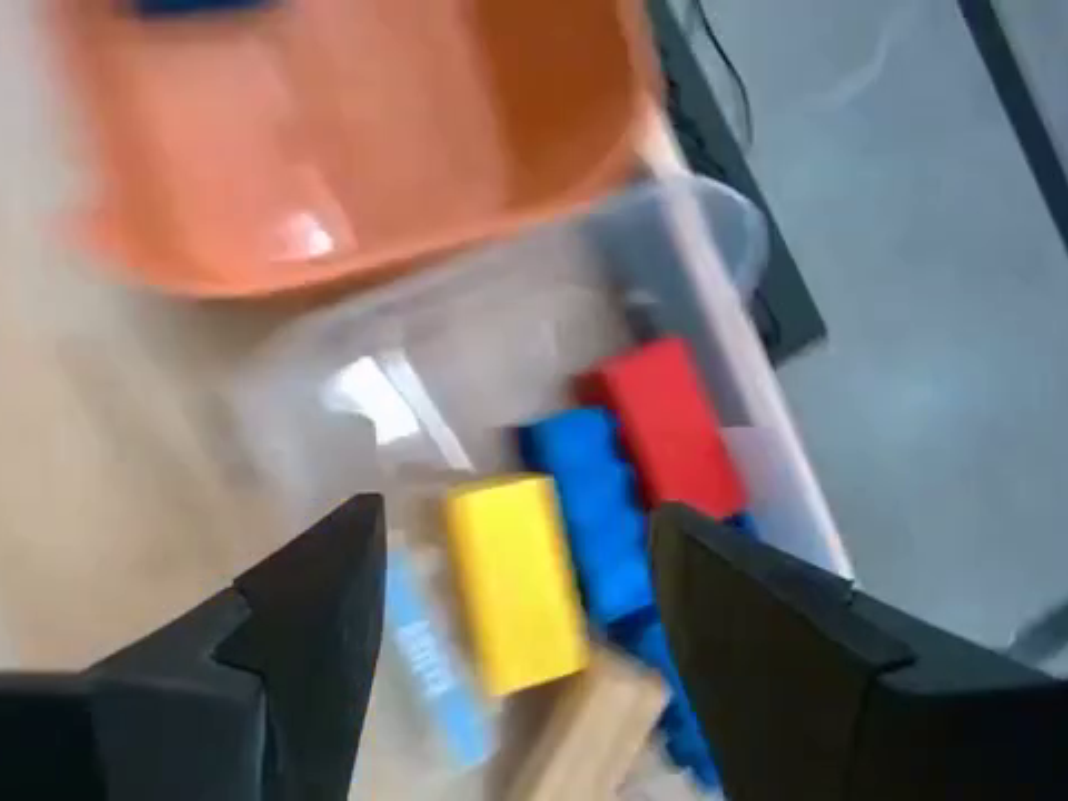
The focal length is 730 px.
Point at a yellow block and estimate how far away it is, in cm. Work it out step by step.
Pixel: (512, 584)
Endpoints: (489, 476), (537, 687)
Span in the image = √((537 − 489)² + (687 − 476)²) = 216 px
Physical span ≈ 6.2 cm
Depth = focal length × physical span ÷ span in the image = 730 × 6.2 ÷ 216 = 21.0 cm
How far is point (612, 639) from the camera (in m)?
0.22
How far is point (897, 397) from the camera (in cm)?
121.7
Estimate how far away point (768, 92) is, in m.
1.20
